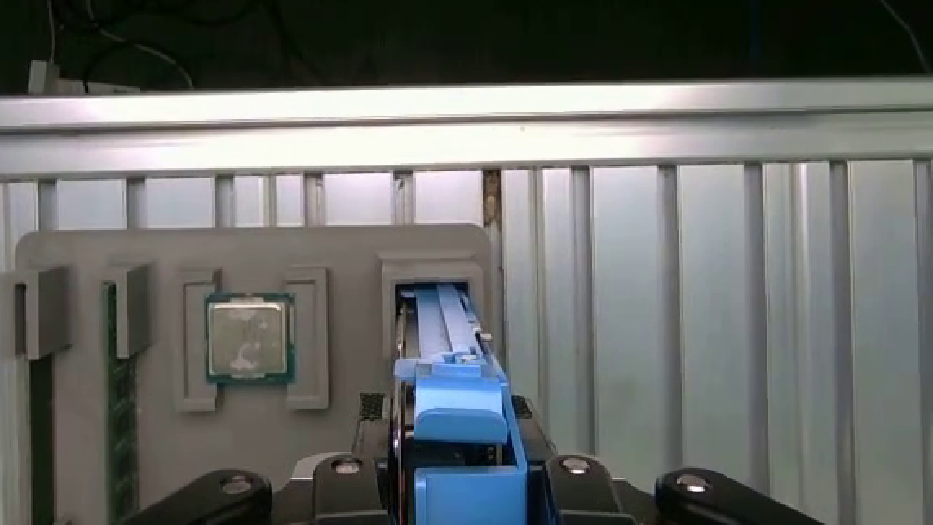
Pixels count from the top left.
Which sits further from the lens, the disk at column 441, row 326 or the grey fixture tray at column 252, row 256?
a. the disk b. the grey fixture tray
=> b.
Judging by the image, how wide do you think the processor chip at column 248, row 339 is?
a. 0.077 m b. 0.036 m
=> b.
Work out how far the processor chip at column 248, row 339 is from the camera's viewpoint.
a. 0.562 m b. 0.267 m
=> b.
